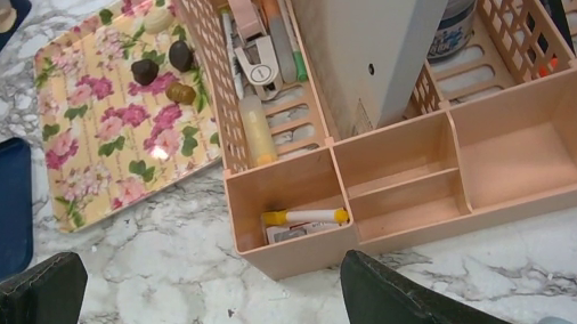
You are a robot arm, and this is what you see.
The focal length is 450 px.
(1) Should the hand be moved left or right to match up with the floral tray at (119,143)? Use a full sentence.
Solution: Relative to my fingers, the floral tray at (119,143) is on my left.
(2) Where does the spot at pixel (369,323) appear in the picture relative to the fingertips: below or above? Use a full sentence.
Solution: In the picture, the spot at pixel (369,323) is below the fingertips.
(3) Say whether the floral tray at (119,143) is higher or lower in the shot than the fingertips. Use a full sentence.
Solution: In the shot, the floral tray at (119,143) appears higher than the fingertips.
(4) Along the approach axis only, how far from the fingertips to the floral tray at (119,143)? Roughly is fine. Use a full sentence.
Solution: For the fingertips to be even with the floral tray at (119,143), the arm must advance 12 inches.
